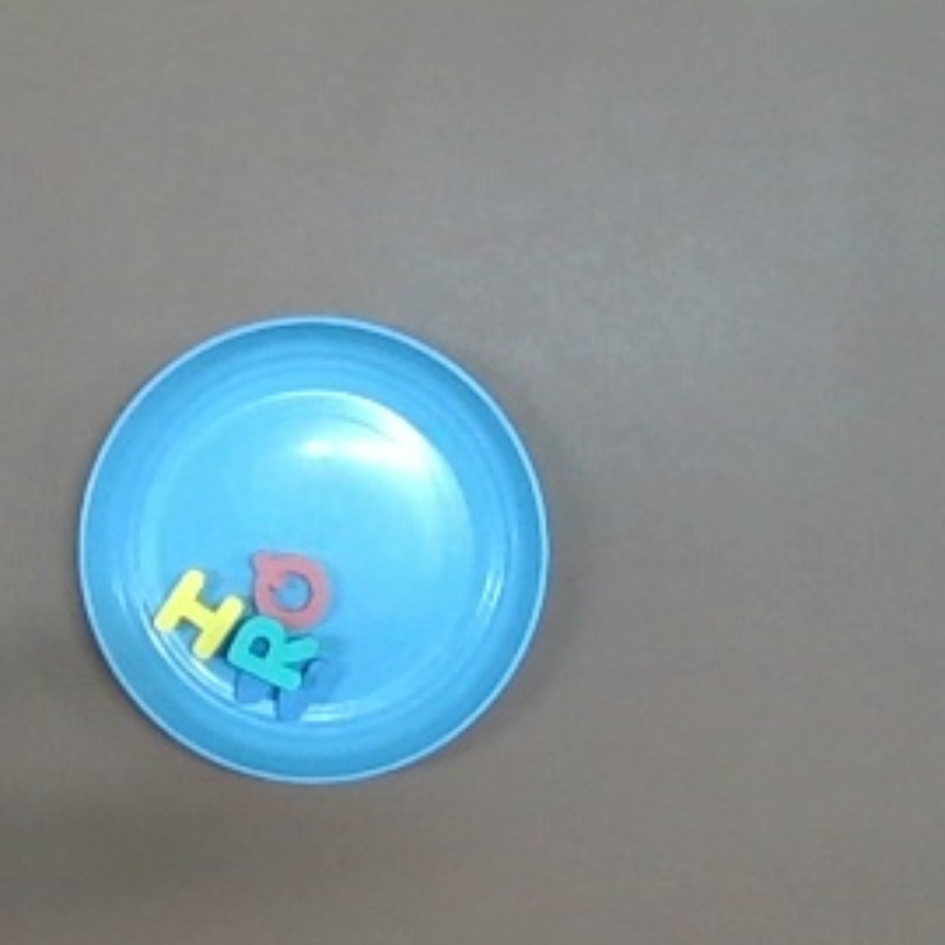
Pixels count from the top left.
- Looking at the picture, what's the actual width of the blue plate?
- 7.7 inches
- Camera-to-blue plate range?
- 23.2 inches
